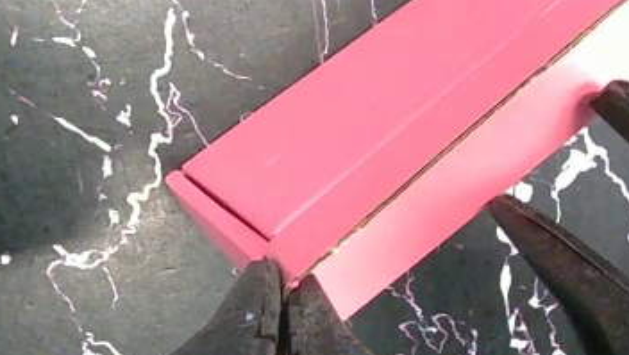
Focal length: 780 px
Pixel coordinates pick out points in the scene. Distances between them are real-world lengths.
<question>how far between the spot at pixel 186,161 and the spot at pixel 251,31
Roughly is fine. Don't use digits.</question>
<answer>Four centimetres</answer>
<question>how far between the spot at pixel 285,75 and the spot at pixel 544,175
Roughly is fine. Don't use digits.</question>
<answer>Eleven centimetres</answer>
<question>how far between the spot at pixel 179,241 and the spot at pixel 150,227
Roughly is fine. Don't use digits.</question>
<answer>One centimetre</answer>
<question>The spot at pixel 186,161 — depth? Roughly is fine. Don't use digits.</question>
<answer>Twenty-two centimetres</answer>
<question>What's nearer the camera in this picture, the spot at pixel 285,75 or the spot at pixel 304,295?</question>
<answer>The spot at pixel 304,295</answer>
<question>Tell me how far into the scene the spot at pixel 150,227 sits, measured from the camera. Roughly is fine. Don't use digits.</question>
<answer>Twenty-three centimetres</answer>
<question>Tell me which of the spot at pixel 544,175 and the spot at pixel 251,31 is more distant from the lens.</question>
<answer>The spot at pixel 544,175</answer>
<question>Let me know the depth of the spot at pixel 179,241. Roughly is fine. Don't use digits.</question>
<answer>Twenty-three centimetres</answer>
